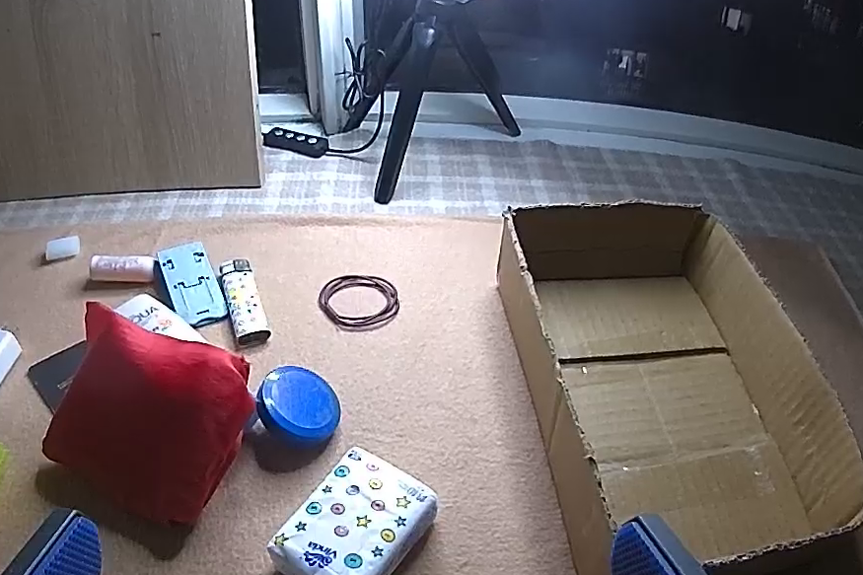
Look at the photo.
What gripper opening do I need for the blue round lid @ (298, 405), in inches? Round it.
2 inches or so.
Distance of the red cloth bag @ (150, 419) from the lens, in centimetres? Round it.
30 centimetres or so.
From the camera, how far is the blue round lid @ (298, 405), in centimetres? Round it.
34 centimetres or so.
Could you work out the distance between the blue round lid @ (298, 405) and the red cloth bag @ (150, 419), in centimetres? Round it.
Roughly 8 centimetres.
